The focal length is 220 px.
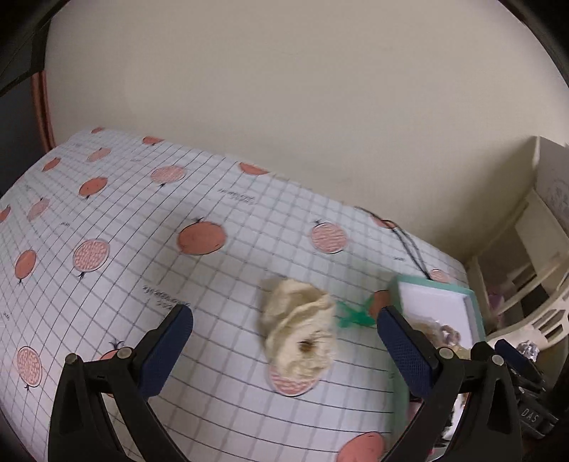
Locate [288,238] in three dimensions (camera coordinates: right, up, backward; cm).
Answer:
(0.8, 0.8, -33.2)

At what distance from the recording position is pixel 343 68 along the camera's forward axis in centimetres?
29.7

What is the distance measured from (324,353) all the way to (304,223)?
211 millimetres

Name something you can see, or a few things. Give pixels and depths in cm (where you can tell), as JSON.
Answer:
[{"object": "mint-rimmed tray", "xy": [432, 284], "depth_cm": 31.1}, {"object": "cream mesh hair donut", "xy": [301, 331]}, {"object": "green plastic clip", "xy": [354, 315], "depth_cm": 27.2}, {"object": "table", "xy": [142, 231], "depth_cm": 27.5}]

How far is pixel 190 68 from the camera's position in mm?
355

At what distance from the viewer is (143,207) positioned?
11.96 inches

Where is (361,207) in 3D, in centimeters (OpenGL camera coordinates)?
(18.8, 8.9, -49.9)

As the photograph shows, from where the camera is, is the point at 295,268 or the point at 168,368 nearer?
the point at 168,368

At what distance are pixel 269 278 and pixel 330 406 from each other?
0.592ft

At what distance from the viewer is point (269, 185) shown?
1.321ft

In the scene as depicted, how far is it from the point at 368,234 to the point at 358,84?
0.951 ft

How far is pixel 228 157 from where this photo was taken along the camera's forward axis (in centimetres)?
43.3

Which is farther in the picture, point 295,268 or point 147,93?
point 147,93

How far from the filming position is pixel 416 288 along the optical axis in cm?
31.6

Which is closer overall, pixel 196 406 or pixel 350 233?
pixel 196 406

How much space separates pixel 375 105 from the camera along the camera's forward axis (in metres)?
0.331

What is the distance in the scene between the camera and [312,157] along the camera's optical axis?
0.453m

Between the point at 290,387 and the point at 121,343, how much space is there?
196 millimetres
